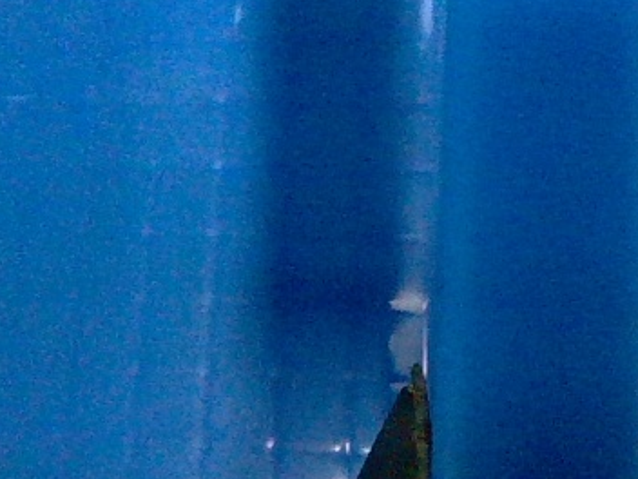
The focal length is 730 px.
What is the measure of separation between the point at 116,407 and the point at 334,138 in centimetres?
10.4

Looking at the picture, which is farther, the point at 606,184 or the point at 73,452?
the point at 73,452

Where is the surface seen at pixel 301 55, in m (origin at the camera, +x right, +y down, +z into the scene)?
(-0.005, -0.059, 0.235)

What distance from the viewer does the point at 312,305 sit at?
21.9 cm

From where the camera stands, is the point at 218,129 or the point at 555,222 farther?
the point at 218,129

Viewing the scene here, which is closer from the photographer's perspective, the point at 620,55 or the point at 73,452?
the point at 620,55

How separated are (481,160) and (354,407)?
163 mm

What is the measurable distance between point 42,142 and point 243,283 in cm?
8.2

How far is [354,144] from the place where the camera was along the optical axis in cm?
22.8

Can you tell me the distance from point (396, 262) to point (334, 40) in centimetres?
7.4

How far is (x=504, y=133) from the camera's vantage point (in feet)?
0.197

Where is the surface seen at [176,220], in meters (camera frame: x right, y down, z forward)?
(-0.044, -0.006, 0.231)

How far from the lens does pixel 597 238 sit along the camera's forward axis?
5.8cm

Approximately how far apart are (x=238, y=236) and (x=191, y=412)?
54mm

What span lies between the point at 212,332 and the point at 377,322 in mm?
49

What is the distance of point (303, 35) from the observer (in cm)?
23.6

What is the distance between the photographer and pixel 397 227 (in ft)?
0.735

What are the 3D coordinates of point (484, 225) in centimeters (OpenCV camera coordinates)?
(1.4, -0.1, 6.0)

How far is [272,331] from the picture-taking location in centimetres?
21.9

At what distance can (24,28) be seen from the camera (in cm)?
25.1

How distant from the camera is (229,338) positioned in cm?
22.0
